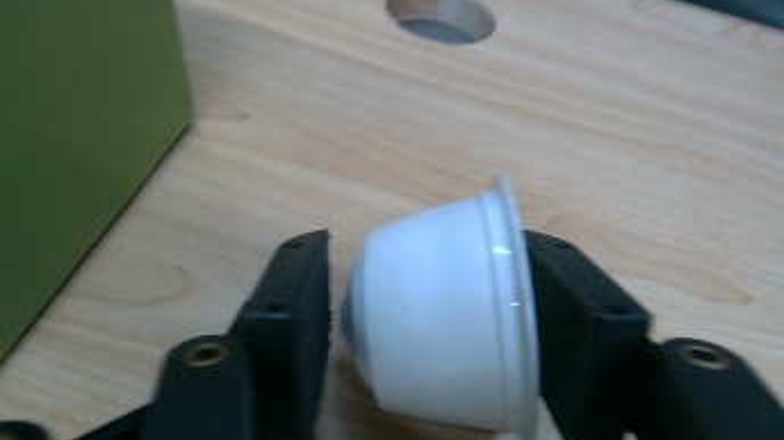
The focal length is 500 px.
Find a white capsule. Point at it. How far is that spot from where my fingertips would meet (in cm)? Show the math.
Where the fingertips would meet: at (412, 279), depth ≈ 11.2 cm
White capsule: at (443, 320), depth ≈ 7.7 cm
Forward = object depth − fingertip depth = 7.7 − 11.2 = -3.5 cm
Right of the fingertips ≈ 0.2 cm
Down from the fingertips ≈ 0.4 cm
Distance = √(forward² + right² + down²) = √((-3.5)² + 0.2² + 0.4²) = 3.5 cm
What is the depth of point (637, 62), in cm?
21.7
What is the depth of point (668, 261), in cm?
15.0
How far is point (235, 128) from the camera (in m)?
0.159
